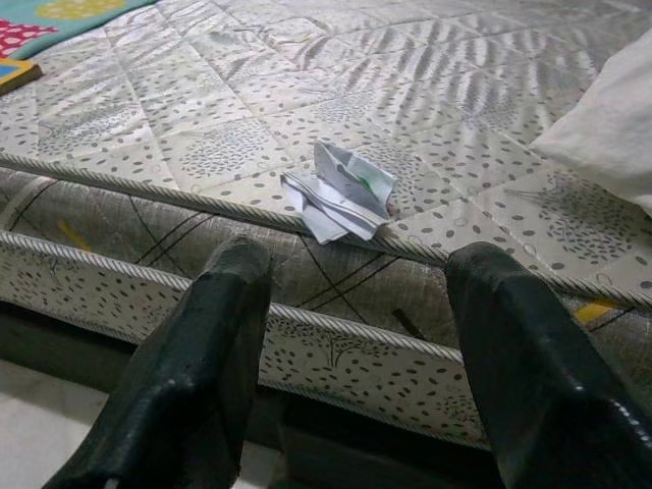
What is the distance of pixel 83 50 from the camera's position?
60.4 centimetres

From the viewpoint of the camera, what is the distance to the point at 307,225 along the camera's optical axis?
29.9 cm

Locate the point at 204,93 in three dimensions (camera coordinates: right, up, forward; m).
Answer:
(-0.145, 0.176, 0.498)

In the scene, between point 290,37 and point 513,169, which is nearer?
point 513,169

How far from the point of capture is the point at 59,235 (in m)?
0.390

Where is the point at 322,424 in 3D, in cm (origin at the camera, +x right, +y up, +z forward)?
(-0.3, -19.6, 44.5)

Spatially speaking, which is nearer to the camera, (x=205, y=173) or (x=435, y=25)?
(x=205, y=173)

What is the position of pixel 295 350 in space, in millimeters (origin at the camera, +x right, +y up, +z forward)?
(-27, -101, 382)

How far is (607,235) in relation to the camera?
31.7 centimetres

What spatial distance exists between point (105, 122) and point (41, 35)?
0.325 metres

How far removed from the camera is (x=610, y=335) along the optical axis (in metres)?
0.280

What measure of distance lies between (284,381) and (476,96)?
15.39 inches

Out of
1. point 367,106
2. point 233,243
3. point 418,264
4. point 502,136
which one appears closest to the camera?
point 233,243

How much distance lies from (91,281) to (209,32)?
448mm

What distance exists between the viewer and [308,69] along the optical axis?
549mm

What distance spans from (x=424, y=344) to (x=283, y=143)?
0.232 metres

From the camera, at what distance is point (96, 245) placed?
15.02 inches

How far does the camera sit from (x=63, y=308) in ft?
1.595

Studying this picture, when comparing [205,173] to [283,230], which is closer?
[283,230]

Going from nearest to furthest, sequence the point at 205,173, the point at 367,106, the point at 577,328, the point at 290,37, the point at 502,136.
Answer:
1. the point at 577,328
2. the point at 205,173
3. the point at 502,136
4. the point at 367,106
5. the point at 290,37

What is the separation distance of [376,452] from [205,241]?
278 mm

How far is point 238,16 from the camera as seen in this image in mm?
719

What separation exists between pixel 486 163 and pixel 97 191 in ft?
1.154
